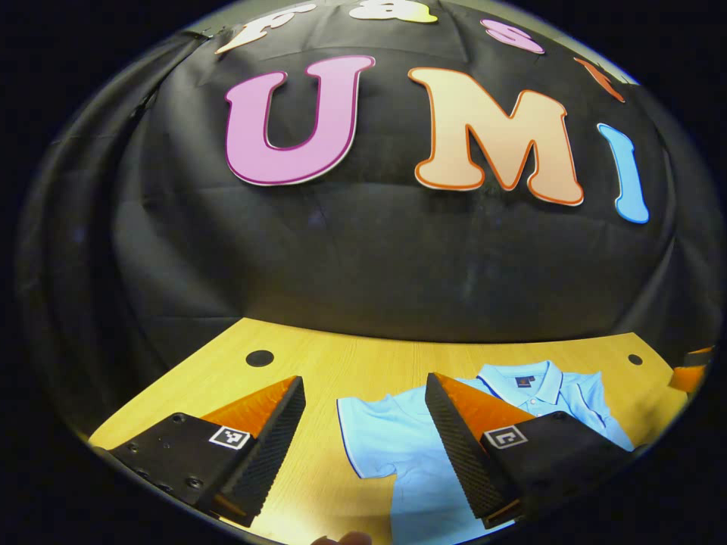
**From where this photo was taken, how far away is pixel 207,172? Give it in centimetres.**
37.5 cm

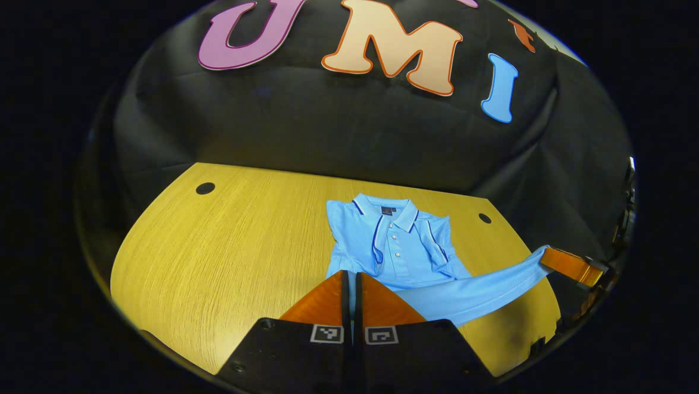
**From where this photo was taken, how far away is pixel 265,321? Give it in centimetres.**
6.4 cm

